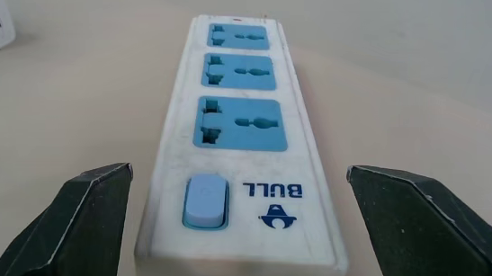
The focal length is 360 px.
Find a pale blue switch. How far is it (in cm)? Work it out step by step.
Location: (204, 201)
Endpoints: (184, 199), (228, 203)
Size in the image = sqrt((228 - 184)**2 + (203 - 199)**2) = 44 px
True size ~ 1.3 cm
Depth = focal length * true size / size in the image = 360 * 1.3 / 44 = 10.6 cm
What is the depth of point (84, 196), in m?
0.072
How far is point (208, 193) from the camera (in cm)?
10.3
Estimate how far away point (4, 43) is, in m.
0.247
